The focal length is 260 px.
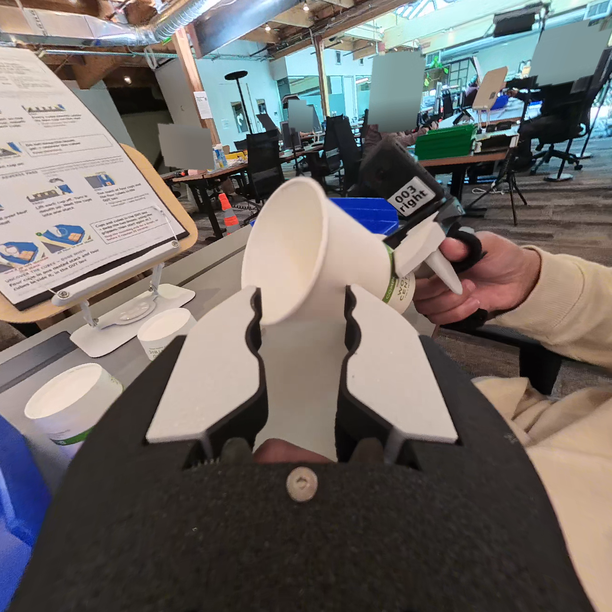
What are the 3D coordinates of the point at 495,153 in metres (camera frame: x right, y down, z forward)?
(0.970, -0.779, 1.315)

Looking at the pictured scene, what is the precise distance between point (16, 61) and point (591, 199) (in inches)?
144.41

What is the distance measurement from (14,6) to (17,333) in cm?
439.5

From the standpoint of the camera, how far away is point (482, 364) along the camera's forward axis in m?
1.15

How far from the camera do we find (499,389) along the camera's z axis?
1.168ft

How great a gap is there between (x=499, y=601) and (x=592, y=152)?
18.509 feet

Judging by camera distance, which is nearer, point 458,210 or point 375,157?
point 458,210

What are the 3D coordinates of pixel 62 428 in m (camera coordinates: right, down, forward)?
(-0.217, 0.110, 0.230)

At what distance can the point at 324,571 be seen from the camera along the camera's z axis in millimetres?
39

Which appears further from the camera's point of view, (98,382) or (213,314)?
(98,382)

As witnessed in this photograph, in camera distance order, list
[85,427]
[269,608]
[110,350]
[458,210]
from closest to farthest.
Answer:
1. [269,608]
2. [458,210]
3. [85,427]
4. [110,350]

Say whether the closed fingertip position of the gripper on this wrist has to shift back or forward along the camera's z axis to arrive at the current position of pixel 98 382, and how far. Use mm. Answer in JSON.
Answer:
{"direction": "forward", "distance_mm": 104}

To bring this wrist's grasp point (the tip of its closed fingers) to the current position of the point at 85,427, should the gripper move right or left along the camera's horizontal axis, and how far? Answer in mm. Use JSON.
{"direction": "left", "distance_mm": 203}

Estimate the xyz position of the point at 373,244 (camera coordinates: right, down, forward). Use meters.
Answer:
(0.042, -0.038, 0.160)

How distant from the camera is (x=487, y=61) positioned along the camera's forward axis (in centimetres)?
469.5

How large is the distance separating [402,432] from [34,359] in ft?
2.30

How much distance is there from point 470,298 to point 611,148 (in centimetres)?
555.4

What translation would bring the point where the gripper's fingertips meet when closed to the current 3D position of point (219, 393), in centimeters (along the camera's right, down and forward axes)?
(-2.3, 3.4, -7.3)

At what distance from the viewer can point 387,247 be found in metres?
0.18

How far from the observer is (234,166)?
2757 millimetres

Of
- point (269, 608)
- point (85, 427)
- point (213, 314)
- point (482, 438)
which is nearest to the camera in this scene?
point (269, 608)

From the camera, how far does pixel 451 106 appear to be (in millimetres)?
4173

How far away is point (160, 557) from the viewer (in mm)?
41

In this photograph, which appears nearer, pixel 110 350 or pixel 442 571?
pixel 442 571

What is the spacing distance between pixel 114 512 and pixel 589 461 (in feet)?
1.06

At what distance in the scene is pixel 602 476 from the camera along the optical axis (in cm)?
19.7

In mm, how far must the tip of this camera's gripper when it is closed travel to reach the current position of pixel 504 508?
113
